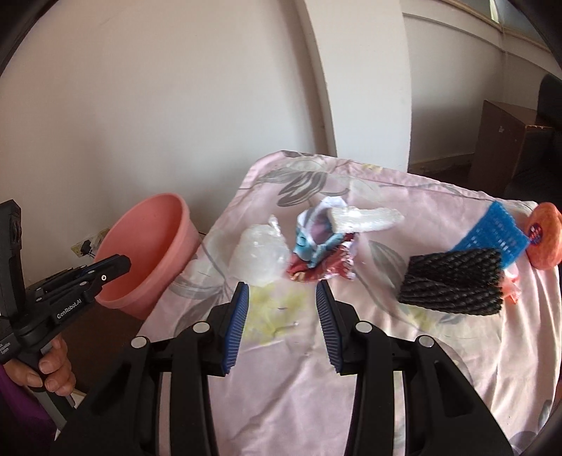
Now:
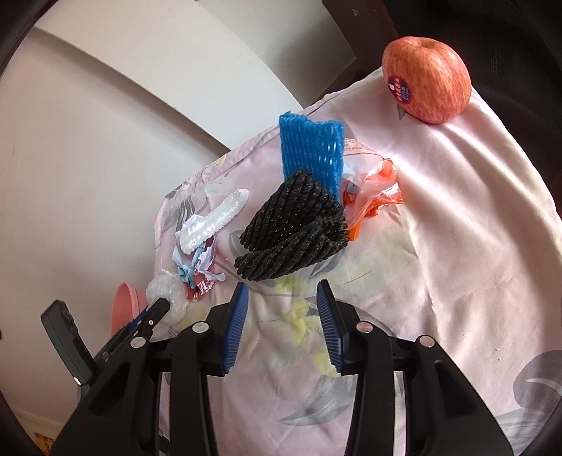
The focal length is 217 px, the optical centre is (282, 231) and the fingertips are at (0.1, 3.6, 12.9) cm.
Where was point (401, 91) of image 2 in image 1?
[536, 236]
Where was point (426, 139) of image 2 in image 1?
[528, 273]
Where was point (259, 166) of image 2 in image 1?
[415, 203]
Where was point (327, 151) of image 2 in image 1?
[513, 248]
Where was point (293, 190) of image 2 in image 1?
[490, 259]
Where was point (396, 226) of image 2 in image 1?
[497, 316]
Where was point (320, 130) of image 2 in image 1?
[518, 235]
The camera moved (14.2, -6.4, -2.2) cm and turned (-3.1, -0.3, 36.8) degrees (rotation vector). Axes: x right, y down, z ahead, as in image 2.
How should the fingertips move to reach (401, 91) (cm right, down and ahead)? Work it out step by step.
Same point in image 1: (536, 236)
Lens distortion: too large to triangulate
Depth ~ 12.6 cm
Right of the camera ~ 9.5 cm
Down from the camera ~ -11.2 cm
From the fingertips = (right, down, depth) - fingertips = (9.5, -11.2, 12.6) - (0.1, 3.6, 12.9) = (9.4, -14.8, -0.3) cm
Would the fingertips close on that exact spot? no
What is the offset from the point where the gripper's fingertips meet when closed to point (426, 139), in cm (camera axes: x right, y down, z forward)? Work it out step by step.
Same point in image 1: (528, 273)
Lens distortion: too large to triangulate
Depth ~ 14.0 cm
Right of the camera ~ 12.2 cm
Down from the camera ~ -7.8 cm
From the fingertips = (right, down, depth) - fingertips = (12.2, -7.8, 14.0) - (0.1, 3.6, 12.9) = (12.1, -11.4, 1.1) cm
Would the fingertips close on that exact spot? no
